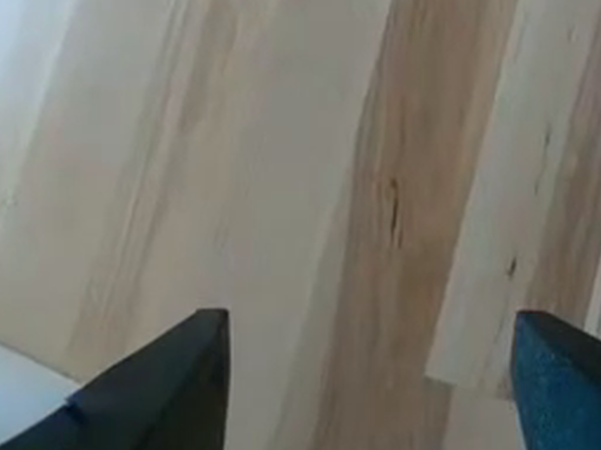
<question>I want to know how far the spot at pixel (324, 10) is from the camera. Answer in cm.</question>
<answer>approximately 28.2 centimetres</answer>
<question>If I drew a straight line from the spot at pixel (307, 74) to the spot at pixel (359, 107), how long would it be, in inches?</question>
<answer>approximately 1.0 inches</answer>
